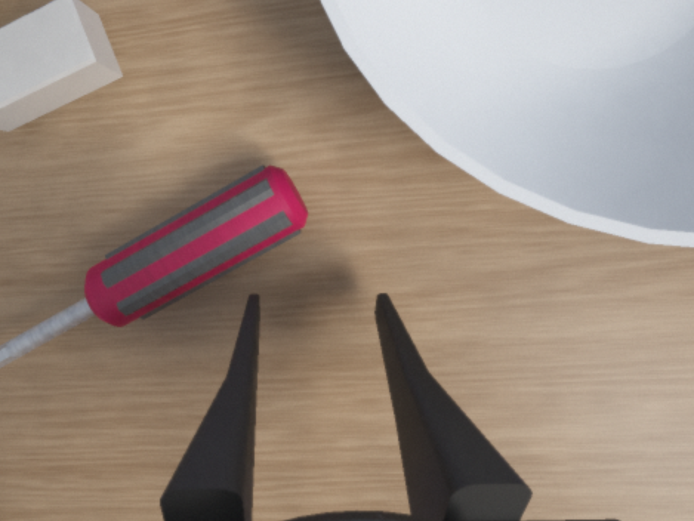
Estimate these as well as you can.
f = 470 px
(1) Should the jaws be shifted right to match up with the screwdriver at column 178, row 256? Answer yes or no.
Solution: No.
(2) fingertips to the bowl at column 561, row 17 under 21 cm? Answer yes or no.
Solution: Yes.
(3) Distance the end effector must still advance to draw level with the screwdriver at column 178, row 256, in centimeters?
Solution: 0.7 cm.
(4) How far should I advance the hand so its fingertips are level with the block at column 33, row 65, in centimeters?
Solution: 4.9 cm.
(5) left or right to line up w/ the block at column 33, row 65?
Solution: Left.
